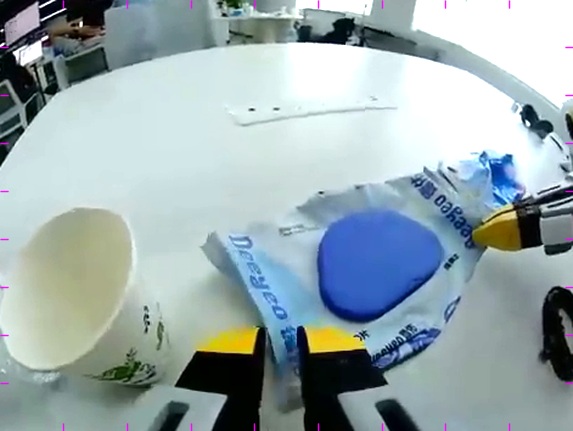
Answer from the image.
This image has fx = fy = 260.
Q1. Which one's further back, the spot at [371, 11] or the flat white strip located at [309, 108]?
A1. The spot at [371, 11].

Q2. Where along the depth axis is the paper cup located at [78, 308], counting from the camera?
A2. 3.5in.

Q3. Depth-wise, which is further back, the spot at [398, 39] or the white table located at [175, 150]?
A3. The spot at [398, 39].

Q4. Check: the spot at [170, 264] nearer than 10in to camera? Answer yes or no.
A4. Yes.

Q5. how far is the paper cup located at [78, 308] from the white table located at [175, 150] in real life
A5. 8.2in.

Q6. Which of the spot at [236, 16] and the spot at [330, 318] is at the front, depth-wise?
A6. The spot at [330, 318].

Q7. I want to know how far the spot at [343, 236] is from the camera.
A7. 6.9in.

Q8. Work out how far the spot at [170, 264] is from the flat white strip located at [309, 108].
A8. 11.3in.

